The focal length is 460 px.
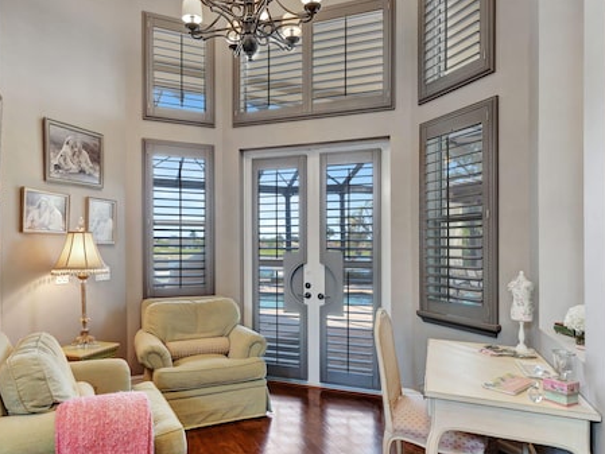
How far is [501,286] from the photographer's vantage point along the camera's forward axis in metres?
3.20

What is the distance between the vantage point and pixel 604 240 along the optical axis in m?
1.87

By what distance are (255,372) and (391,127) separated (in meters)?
2.44

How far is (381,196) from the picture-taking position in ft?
14.3

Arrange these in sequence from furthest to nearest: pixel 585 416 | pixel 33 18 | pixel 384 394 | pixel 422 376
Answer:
pixel 422 376, pixel 33 18, pixel 384 394, pixel 585 416

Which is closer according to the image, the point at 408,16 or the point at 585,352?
the point at 585,352

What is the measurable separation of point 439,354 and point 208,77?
3.46 metres

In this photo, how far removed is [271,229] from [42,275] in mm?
2131

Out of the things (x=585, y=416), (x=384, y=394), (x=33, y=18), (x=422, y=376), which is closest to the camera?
(x=585, y=416)

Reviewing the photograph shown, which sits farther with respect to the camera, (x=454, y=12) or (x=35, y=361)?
(x=454, y=12)

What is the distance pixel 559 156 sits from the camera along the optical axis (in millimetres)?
2770

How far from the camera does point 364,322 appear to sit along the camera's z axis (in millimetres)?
4361

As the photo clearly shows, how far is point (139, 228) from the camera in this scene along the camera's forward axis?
4298 mm

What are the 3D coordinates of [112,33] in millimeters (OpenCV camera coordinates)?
(-1769, -1806, 4091)

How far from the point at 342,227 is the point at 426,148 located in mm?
1060

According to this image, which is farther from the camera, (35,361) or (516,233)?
(516,233)

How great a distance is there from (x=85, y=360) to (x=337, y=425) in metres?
1.99

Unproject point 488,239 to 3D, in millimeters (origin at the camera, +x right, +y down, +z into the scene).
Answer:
(1260, 79, 3258)

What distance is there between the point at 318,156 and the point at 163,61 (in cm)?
182

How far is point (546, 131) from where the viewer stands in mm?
2793

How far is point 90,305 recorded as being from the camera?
3869mm

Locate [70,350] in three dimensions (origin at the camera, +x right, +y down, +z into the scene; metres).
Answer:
(-1.73, 0.93, 3.33)

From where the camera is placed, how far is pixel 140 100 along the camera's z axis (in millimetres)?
4321
